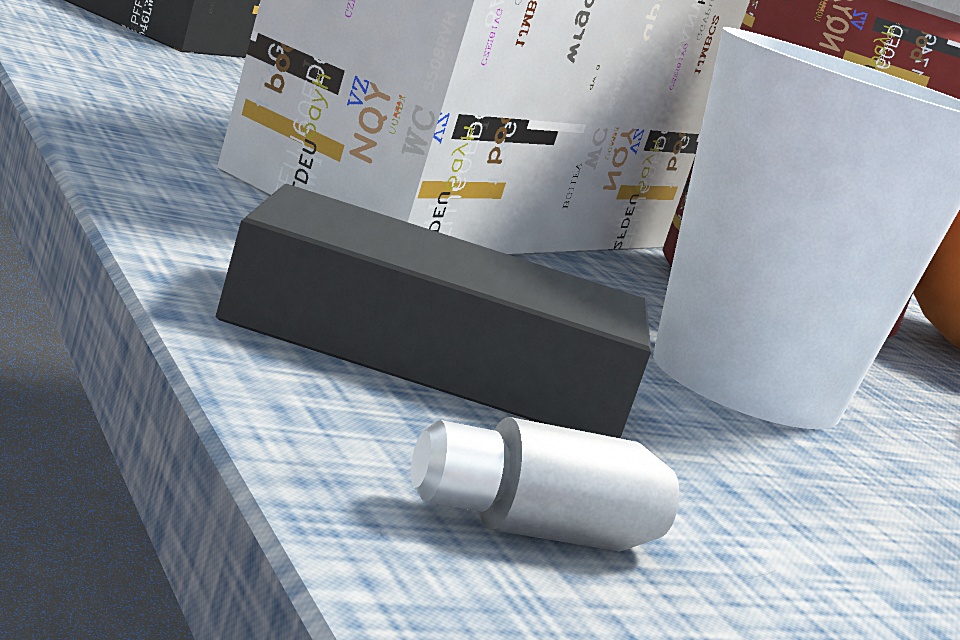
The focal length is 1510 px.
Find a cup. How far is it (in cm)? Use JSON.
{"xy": [803, 227], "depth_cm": 34.2}
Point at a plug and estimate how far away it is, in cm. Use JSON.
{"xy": [548, 482], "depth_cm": 24.5}
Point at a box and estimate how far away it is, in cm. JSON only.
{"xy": [437, 311], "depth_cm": 30.5}
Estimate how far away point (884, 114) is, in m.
0.330
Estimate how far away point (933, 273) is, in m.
0.479
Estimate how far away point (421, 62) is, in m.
0.386
